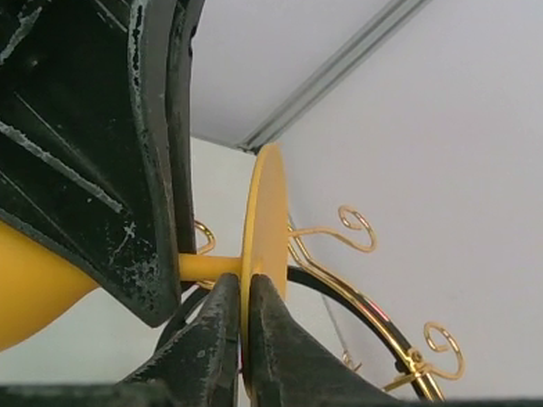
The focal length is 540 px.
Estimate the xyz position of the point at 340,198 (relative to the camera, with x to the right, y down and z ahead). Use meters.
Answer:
(0.114, -0.008, 0.911)

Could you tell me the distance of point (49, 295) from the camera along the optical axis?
0.512 feet

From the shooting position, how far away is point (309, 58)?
35.87 inches

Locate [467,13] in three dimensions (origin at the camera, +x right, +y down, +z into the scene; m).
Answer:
(0.284, -0.276, 0.804)

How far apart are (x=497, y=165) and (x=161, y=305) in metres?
0.686

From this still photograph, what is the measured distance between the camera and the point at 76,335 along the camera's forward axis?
518 mm

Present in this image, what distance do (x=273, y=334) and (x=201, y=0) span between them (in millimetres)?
96

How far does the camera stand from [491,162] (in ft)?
2.469

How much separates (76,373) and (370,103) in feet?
2.030

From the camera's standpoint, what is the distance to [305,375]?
8.0 cm

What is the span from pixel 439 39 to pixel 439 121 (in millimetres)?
127

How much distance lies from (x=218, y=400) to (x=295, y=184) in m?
0.914

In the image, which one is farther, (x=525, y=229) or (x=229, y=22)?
(x=229, y=22)

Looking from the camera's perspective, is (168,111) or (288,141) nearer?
(168,111)

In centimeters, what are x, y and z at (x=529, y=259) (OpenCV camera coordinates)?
(33.2, 7.2, 70.3)

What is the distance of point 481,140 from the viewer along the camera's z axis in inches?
30.14

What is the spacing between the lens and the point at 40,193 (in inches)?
5.64

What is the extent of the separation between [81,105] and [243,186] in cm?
76.3

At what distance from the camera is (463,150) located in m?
0.782

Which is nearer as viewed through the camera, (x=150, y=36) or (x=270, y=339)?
(x=270, y=339)

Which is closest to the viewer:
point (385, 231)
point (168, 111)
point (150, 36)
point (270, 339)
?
point (270, 339)

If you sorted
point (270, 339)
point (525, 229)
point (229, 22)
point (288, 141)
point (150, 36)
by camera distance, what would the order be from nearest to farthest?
1. point (270, 339)
2. point (150, 36)
3. point (525, 229)
4. point (229, 22)
5. point (288, 141)

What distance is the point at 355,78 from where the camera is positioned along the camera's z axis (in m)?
0.924
